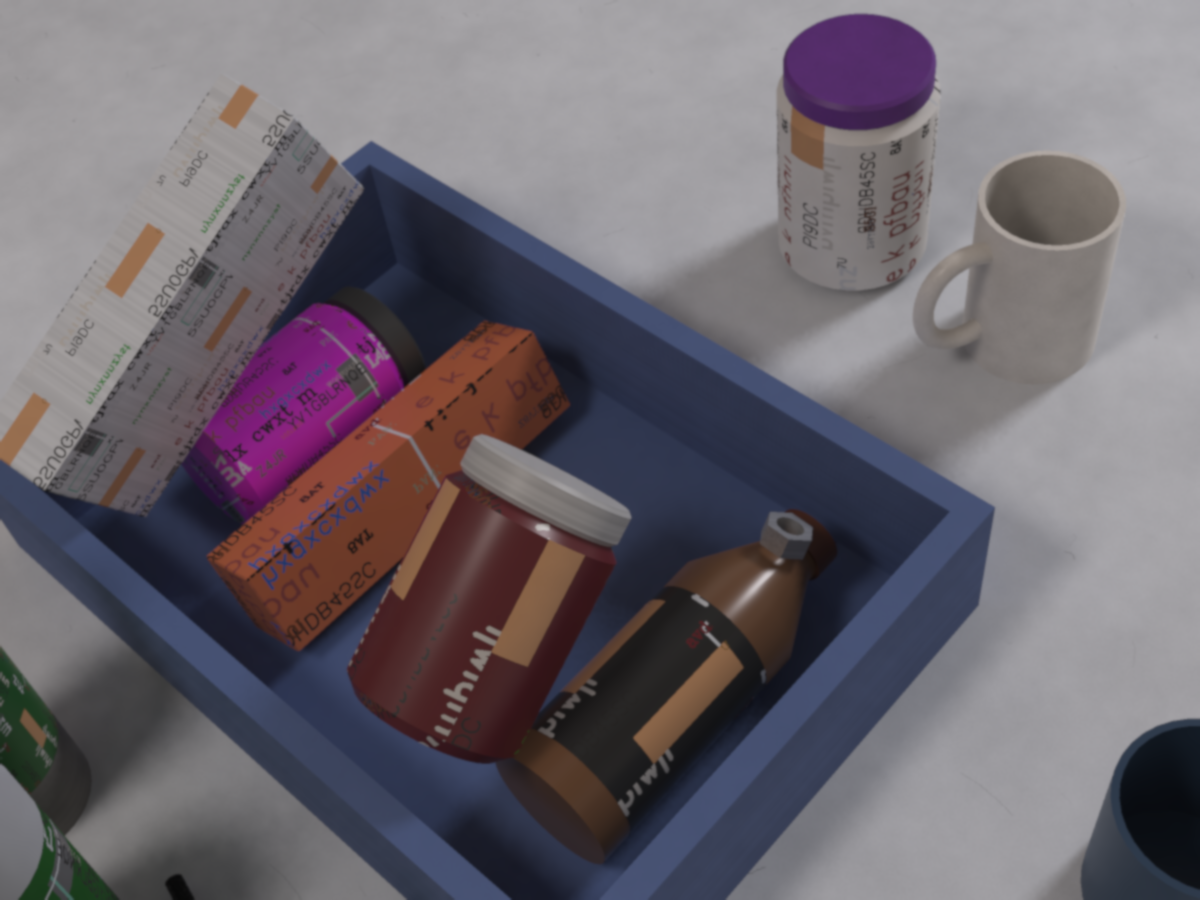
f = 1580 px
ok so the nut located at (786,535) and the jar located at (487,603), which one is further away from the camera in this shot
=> The nut.
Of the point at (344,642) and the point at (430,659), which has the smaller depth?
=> The point at (430,659).
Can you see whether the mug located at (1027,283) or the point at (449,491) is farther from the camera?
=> The mug located at (1027,283).
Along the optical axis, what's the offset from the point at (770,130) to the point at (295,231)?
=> Approximately -21.8 cm.
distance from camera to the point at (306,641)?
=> Approximately 70.0 cm.
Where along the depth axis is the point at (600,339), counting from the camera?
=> Approximately 75.7 cm.
